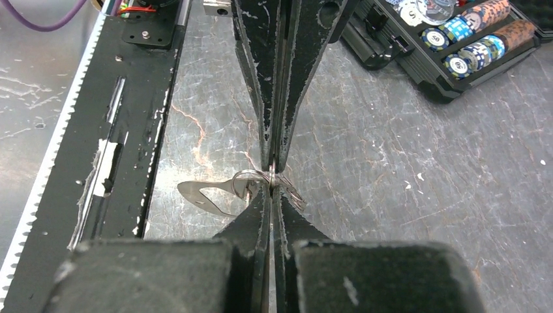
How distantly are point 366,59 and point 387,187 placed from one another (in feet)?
0.653

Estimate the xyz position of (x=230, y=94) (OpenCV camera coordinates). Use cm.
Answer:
(-6.4, -8.9, 40.2)

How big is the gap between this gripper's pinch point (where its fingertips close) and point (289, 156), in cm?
22.9

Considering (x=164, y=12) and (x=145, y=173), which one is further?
(x=164, y=12)

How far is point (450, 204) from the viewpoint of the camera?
1.234 ft

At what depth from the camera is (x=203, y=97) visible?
1.299 ft

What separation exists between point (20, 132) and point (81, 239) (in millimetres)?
162

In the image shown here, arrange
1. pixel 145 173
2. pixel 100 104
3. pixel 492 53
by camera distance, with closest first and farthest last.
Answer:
pixel 145 173
pixel 100 104
pixel 492 53

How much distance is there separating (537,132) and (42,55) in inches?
29.26

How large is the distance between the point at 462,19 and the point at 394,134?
8.07 inches

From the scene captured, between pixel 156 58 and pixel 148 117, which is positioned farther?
pixel 156 58

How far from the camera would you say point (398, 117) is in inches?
16.45

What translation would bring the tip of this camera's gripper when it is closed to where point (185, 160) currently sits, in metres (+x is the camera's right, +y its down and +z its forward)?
(-0.113, -0.013, 0.210)

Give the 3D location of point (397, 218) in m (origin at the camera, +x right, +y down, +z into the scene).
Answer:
(0.157, 0.079, 0.361)

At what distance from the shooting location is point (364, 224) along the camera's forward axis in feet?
1.159

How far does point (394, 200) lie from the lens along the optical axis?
0.369 meters

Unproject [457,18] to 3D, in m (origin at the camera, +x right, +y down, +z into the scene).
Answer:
(0.276, -0.210, 0.422)

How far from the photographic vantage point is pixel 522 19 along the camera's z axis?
1.428ft

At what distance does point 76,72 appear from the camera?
0.386m

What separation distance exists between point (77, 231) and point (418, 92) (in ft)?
1.639

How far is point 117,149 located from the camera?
35.5 centimetres

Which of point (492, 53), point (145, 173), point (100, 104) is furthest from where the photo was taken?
point (492, 53)

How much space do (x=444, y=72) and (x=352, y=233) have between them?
0.254 meters

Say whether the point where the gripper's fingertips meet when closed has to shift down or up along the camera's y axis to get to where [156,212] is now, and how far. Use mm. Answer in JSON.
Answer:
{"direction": "down", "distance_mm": 48}

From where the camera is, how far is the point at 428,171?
1.281ft

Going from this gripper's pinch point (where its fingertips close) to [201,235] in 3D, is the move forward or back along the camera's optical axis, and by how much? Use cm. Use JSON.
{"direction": "forward", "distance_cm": 17.9}
